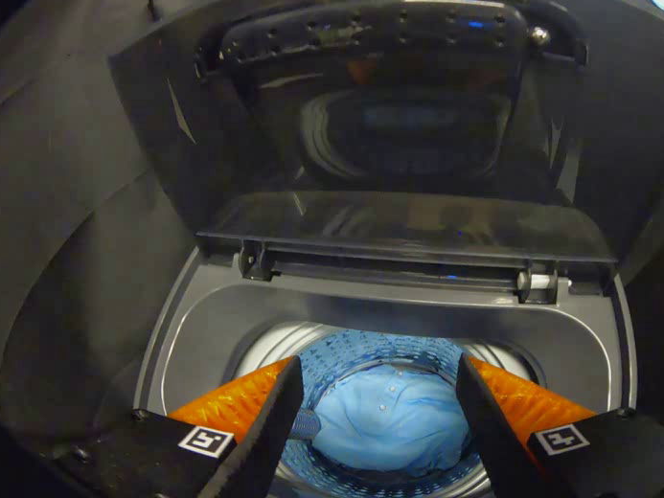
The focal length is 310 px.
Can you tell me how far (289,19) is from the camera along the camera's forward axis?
0.12 m

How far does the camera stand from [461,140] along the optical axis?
0.15 metres

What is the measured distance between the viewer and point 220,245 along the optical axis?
274 mm

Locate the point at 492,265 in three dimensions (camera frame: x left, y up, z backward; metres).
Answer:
(-0.113, -0.014, -0.202)

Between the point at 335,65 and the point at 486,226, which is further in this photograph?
the point at 486,226

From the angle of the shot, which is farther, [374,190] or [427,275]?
[427,275]

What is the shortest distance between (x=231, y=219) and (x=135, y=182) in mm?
433

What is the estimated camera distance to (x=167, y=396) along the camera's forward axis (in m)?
0.20

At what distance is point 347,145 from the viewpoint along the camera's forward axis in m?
0.18

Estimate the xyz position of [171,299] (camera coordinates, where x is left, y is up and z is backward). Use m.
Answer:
(0.142, -0.050, -0.246)

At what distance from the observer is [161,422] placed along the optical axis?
74 mm

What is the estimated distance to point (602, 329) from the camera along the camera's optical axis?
160 mm

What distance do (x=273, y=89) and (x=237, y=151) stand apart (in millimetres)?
62

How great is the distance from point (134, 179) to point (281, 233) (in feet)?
1.56

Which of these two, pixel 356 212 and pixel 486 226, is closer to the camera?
pixel 486 226

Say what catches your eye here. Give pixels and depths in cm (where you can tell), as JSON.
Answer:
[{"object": "open washing machine", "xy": [194, 335], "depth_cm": 24.8}, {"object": "drum", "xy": [377, 352]}, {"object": "clothes", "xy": [391, 426]}, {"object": "lid", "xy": [396, 115], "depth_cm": 15.4}]

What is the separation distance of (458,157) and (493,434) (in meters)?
0.16

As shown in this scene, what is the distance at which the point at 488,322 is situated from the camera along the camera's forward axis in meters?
0.22
